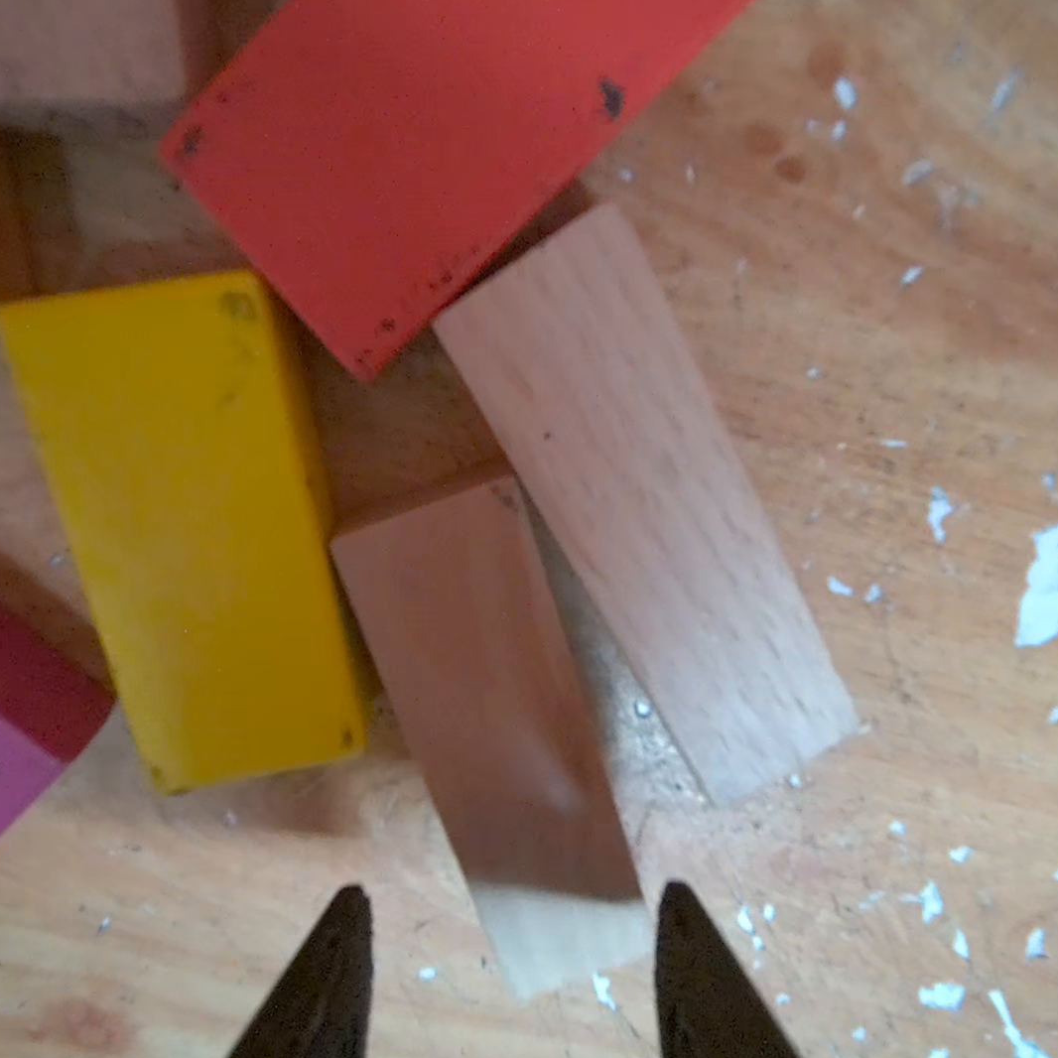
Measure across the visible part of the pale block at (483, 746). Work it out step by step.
Real size ≈ 2.5 cm
Opposite edges: (420, 770), (593, 706)
Size in the image = sqrt((593 - 420)^2 + (770 - 706)^2) = 184 px
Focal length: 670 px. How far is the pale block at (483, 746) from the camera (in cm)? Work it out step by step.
Depth = focal length * real size / size in the image = 670 * 2.5 / 184 = 9.1 cm
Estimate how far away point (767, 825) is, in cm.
11.6
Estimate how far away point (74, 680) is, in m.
0.095
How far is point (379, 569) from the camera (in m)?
0.085
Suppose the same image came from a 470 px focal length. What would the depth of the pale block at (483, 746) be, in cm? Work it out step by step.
Depth = focal length * real size / size in the image = 470 * 2.5 / 184 = 6.4 cm
